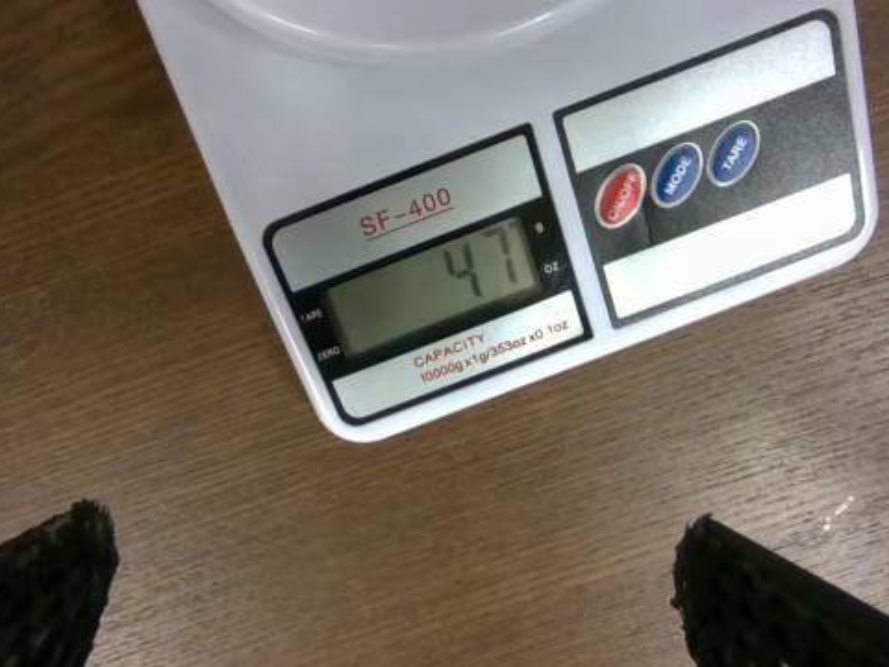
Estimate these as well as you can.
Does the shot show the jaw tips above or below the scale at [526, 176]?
below
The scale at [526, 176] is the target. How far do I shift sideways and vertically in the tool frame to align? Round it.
3 cm right; 4 cm up
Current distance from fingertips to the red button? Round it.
10 cm
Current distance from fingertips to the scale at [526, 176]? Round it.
9 cm
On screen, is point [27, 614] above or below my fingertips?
below
